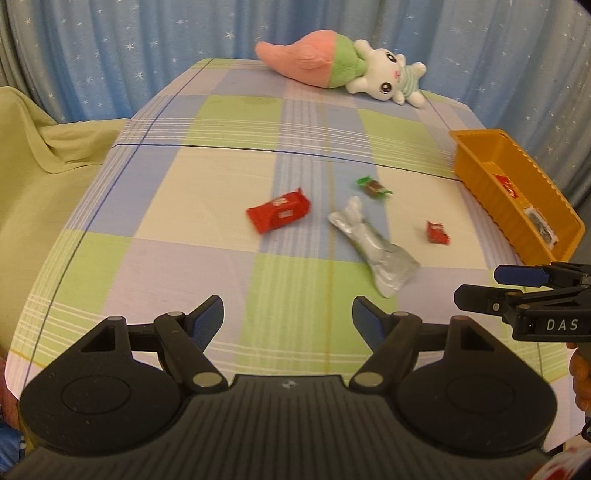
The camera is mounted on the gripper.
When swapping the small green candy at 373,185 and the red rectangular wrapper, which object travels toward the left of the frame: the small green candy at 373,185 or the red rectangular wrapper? The small green candy.
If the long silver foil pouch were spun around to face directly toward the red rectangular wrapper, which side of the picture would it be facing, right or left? Left.
